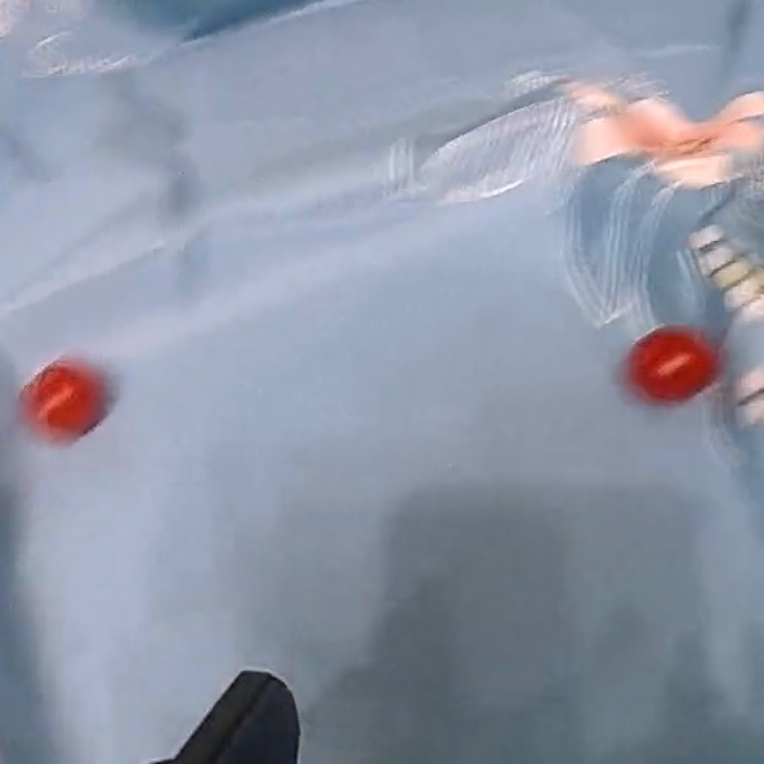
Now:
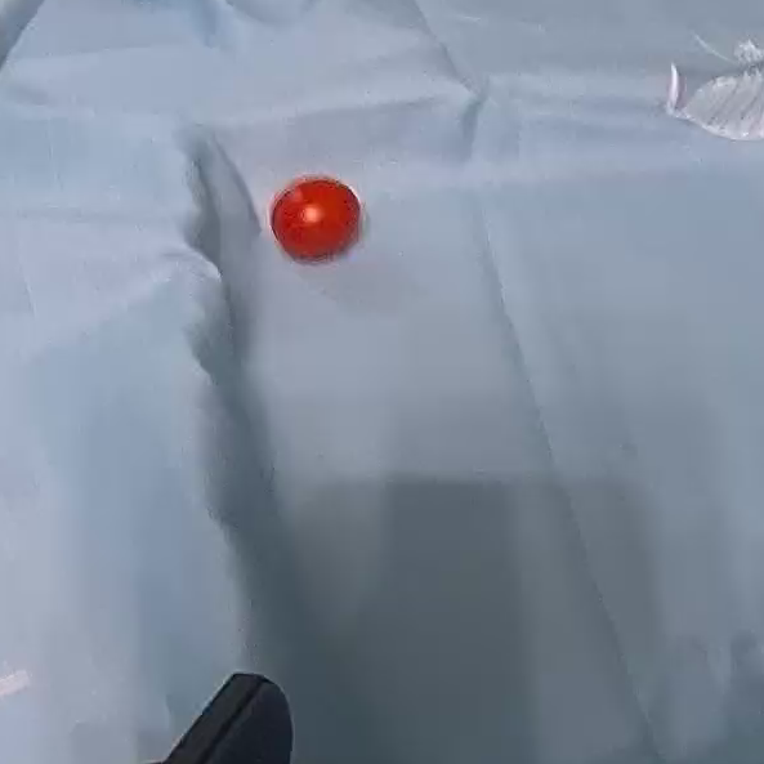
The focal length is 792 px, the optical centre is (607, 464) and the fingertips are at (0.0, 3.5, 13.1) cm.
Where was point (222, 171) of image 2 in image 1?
out of view
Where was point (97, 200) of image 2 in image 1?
out of view
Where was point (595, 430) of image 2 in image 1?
[312, 581]
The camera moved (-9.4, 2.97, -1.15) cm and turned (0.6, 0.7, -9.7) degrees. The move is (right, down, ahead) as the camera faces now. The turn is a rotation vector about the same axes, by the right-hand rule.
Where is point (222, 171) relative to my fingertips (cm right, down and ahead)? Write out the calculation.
Same point in image 1: out of view, so can't triangulate
Estimated depth: about 23.1 cm
Right of the camera: about -13.0 cm
Down from the camera: about -9.9 cm
Offset = (right, down, depth) - fingertips = (-13.0, -9.9, 23.1) - (0.0, 3.5, 13.1) = (-13.0, -13.4, 10.0) cm
Between the fingers? no
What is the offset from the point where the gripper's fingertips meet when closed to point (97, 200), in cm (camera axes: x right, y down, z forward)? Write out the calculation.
Same point in image 1: out of view, so can't triangulate
Estimated depth: about 20.7 cm
Right of the camera: about -16.5 cm
Down from the camera: about -8.6 cm
Offset = (right, down, depth) - fingertips = (-16.5, -8.6, 20.7) - (0.0, 3.5, 13.1) = (-16.5, -12.1, 7.6) cm
Between the fingers? no
